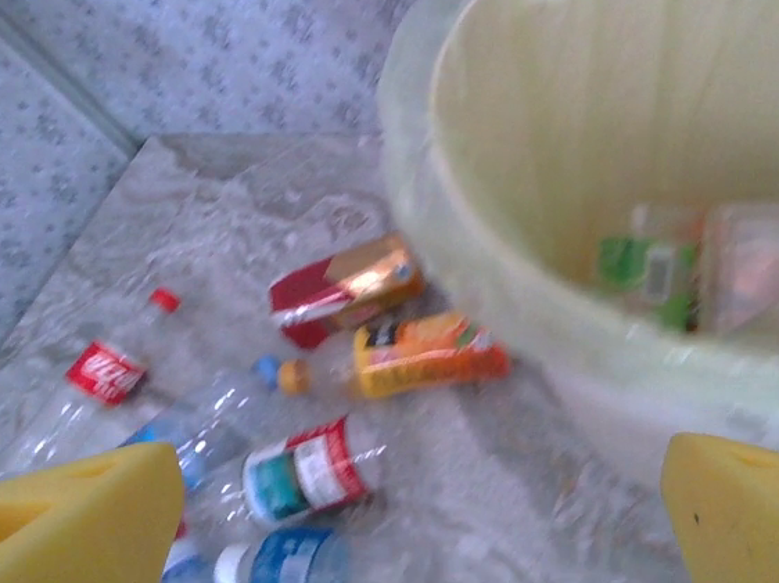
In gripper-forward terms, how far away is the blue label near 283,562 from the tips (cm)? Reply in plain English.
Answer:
The forward distance from the fingertips along the gripper's pointing direction to the blue label near 283,562 is 17.9 centimetres.
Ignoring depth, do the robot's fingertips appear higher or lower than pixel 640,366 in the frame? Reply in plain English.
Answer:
In the frame, the robot's fingertips appear lower than pixel 640,366.
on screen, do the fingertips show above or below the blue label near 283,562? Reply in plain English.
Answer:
In the image, the fingertips are above the blue label near 283,562.
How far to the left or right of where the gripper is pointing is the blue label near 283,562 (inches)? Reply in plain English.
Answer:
Relative to the jaws, the side-to-side position of the blue label near 283,562 is 3.7 inches left.
